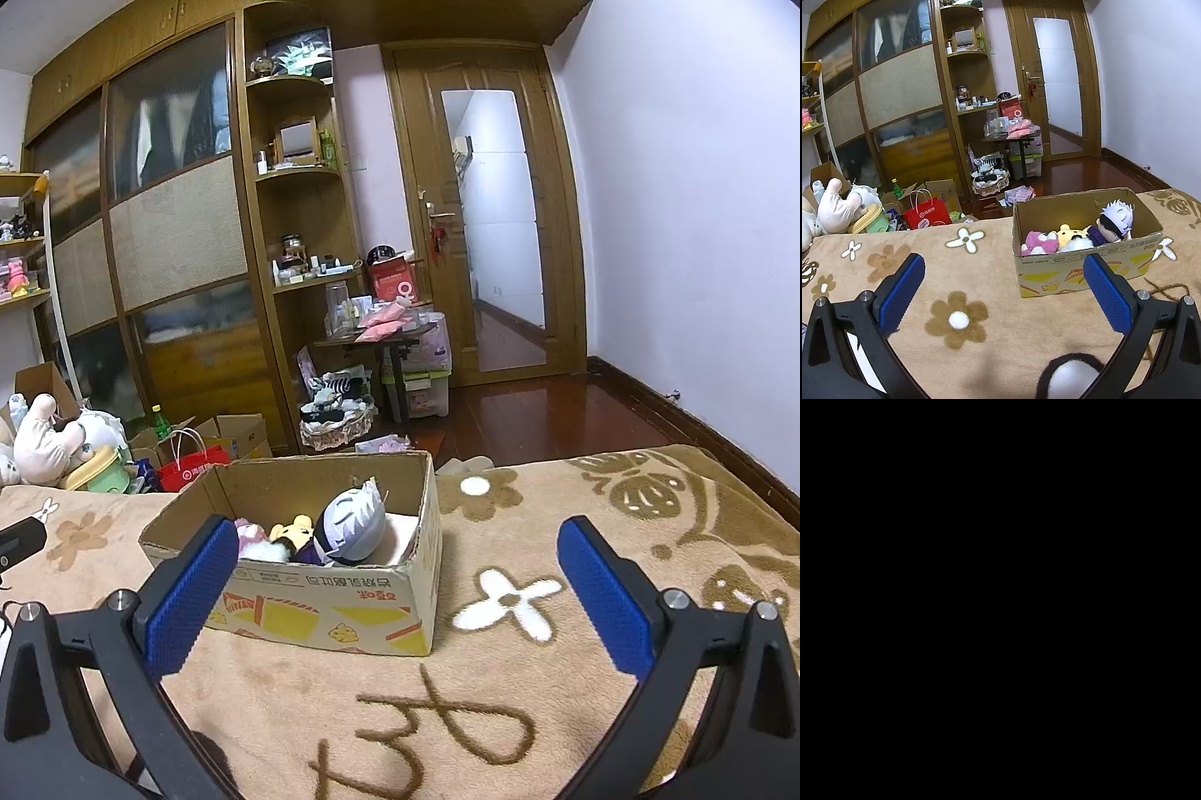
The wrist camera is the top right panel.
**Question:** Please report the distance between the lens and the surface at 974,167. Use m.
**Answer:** 1.426

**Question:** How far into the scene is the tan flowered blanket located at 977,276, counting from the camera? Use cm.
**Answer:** 34.6

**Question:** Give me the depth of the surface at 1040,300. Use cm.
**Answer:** 27.8

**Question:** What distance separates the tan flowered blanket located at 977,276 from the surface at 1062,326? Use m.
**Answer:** 0.188

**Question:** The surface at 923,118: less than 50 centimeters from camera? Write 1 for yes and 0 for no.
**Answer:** 0

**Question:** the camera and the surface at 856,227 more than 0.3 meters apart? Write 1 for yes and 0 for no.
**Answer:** 1

